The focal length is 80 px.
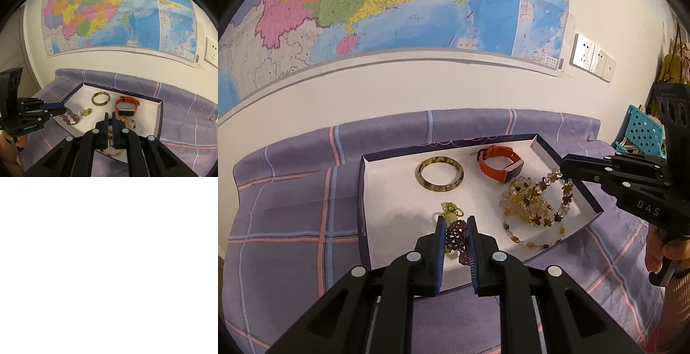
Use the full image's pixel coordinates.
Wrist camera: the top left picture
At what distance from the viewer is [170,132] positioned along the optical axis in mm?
159

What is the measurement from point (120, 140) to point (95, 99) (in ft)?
0.737

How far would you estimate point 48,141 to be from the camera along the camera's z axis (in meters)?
0.170

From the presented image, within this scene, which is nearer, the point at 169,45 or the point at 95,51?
the point at 169,45

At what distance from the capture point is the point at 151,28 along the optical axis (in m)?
0.167

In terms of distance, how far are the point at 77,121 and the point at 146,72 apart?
0.276 meters

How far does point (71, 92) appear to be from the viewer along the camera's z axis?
11.32 inches

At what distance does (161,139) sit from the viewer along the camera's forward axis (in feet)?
0.509

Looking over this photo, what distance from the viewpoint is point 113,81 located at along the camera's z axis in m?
0.335

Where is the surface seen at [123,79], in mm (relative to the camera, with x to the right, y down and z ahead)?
(52, -58, 313)

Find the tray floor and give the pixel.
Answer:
[69, 118]

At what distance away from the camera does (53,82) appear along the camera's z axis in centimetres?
43.2

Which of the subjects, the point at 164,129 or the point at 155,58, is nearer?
the point at 164,129

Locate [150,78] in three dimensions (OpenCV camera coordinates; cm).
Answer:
(15.0, -5.8, 27.3)

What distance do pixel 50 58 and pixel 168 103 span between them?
2.686 feet

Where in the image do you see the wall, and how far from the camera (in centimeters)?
[109, 61], 31.6 centimeters

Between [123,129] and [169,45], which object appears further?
[169,45]

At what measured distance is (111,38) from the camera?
0.248 m

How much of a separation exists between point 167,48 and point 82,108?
0.334 m
